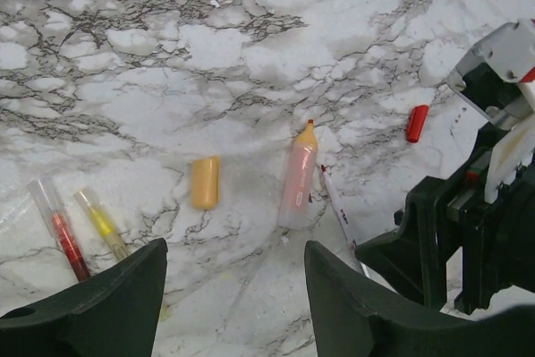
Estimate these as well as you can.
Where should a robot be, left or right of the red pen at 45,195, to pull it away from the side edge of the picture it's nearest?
right
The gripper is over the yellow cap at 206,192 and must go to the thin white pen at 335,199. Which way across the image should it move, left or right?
right
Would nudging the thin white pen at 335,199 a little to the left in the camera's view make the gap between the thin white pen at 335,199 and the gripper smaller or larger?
smaller
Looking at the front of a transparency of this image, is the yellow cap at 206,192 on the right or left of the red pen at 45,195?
right
